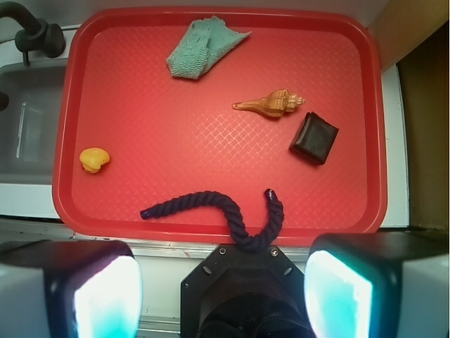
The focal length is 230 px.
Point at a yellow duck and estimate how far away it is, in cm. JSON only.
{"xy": [93, 159], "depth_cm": 28.3}
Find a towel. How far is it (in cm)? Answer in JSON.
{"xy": [200, 46], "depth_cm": 30.2}
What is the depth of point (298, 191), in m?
0.290
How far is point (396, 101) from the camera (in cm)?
30.4
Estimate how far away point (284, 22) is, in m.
0.306
